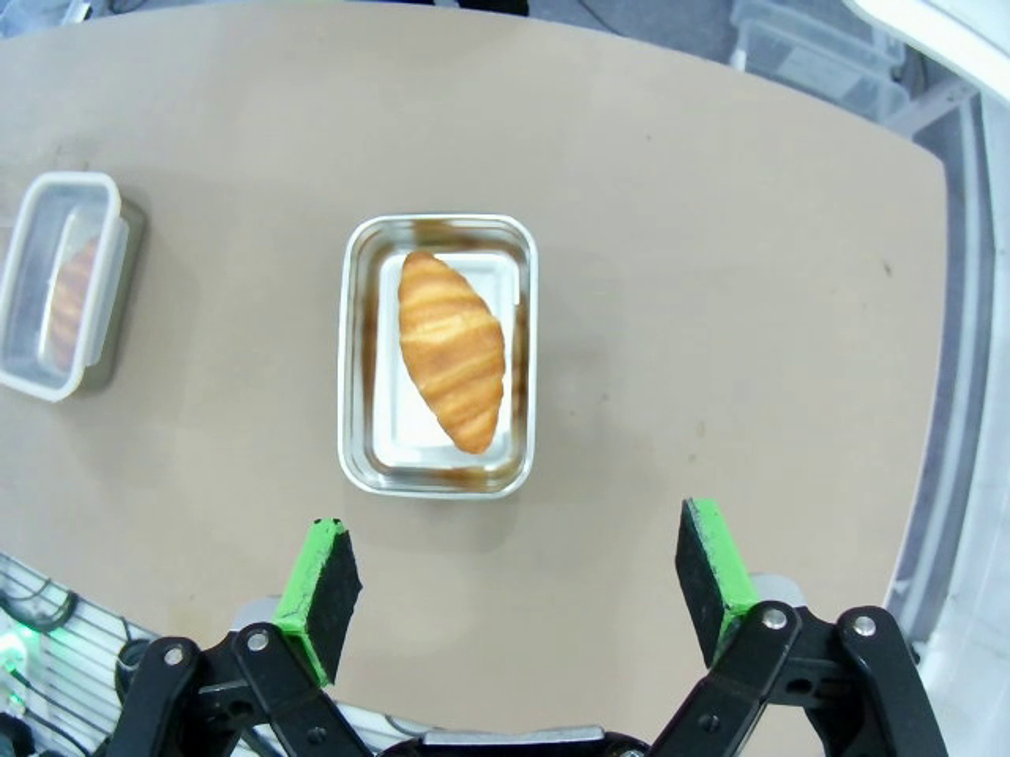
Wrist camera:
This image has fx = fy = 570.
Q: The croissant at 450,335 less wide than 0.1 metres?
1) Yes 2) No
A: 1
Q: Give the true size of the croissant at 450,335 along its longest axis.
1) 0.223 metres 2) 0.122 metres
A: 2
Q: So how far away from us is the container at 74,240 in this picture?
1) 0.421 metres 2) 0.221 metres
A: 1
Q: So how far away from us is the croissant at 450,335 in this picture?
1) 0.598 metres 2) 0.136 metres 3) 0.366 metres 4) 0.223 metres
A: 3
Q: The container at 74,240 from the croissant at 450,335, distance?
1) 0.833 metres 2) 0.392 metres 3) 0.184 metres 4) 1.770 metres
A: 2
